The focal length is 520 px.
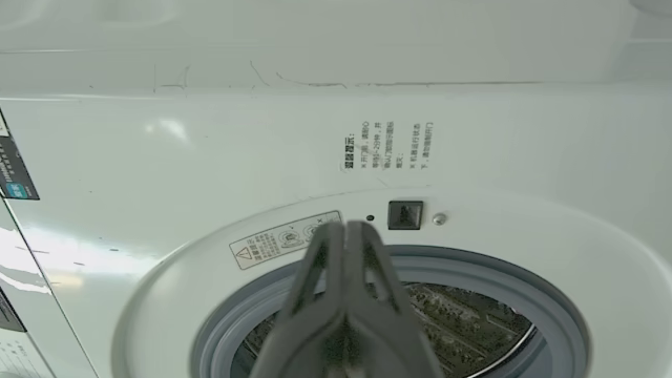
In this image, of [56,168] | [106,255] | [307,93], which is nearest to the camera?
[307,93]

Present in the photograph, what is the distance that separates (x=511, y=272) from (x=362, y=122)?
175 mm

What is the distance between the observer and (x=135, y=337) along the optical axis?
403mm

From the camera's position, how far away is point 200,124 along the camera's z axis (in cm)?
27.0

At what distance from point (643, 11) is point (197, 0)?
0.30m

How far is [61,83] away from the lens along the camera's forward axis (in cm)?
26.7

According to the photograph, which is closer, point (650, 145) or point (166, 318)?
point (650, 145)

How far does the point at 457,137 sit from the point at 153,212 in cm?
18.0

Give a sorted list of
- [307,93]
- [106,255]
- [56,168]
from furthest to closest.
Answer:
1. [106,255]
2. [56,168]
3. [307,93]

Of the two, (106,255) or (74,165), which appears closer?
(74,165)

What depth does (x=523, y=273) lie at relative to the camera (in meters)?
0.36

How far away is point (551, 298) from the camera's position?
378 millimetres

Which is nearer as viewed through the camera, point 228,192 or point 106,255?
point 228,192

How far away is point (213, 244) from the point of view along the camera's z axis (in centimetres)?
34.5

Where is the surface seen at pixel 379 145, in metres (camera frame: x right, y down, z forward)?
(0.023, -0.024, 0.276)

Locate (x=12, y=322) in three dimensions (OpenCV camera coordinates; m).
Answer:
(-0.245, 0.101, 0.383)

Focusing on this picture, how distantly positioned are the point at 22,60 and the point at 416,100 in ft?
0.72

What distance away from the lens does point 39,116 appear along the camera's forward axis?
0.27 meters

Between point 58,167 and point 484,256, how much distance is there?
273 millimetres

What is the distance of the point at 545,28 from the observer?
314mm

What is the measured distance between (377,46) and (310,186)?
0.289 ft

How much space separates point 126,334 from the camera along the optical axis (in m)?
0.40

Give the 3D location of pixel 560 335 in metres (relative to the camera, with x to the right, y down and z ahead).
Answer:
(0.176, 0.115, 0.401)
